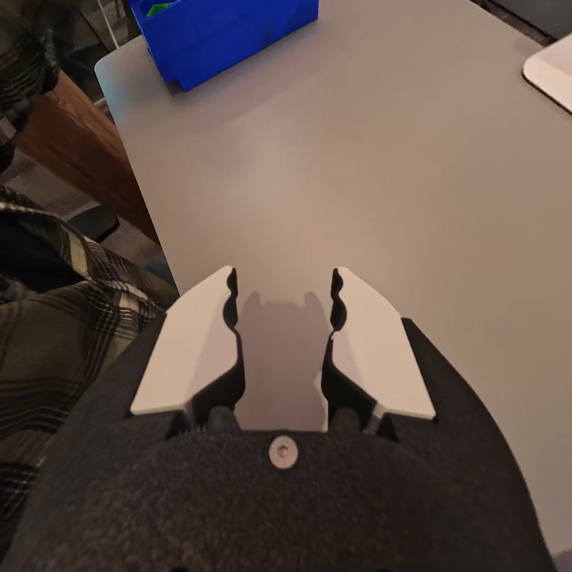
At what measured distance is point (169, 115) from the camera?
0.414m

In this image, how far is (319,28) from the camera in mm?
405

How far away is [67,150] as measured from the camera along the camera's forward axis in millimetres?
614

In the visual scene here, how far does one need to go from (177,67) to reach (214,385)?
51.5 cm

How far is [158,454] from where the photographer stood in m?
0.048

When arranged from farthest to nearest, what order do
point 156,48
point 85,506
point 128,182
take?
point 128,182 → point 156,48 → point 85,506

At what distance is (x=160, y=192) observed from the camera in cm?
37.0

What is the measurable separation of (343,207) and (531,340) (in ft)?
0.777

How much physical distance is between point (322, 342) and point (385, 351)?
196 millimetres

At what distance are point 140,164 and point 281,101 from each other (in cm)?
24.9

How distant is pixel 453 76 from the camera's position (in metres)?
0.330

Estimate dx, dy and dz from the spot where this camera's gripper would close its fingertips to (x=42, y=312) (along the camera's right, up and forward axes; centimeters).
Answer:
(-22.5, -3.3, 7.7)

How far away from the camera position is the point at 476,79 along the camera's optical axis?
323 millimetres

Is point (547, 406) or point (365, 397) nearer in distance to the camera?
point (365, 397)

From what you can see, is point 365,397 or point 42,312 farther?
point 42,312

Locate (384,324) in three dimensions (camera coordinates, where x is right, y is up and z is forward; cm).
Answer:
(3.6, -1.4, 8.8)

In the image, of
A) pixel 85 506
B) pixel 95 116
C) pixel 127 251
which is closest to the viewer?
pixel 85 506

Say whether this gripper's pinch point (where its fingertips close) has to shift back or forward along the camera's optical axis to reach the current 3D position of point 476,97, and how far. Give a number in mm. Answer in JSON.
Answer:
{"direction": "forward", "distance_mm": 172}

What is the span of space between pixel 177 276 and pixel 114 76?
18.41 inches

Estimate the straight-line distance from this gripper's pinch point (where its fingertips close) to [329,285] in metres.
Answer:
0.150

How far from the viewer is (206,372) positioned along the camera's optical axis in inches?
2.73

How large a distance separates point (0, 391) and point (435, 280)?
1.292ft

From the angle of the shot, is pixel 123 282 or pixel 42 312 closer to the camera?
pixel 42 312

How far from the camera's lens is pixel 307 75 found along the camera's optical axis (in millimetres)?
381

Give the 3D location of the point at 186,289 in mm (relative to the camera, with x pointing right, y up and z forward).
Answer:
(-132, -4, 317)

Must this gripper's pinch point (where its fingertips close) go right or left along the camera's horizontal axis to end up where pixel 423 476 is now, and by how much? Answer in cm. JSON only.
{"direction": "right", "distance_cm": 2.6}

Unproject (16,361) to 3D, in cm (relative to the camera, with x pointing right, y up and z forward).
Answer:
(-21.4, -6.0, 19.1)
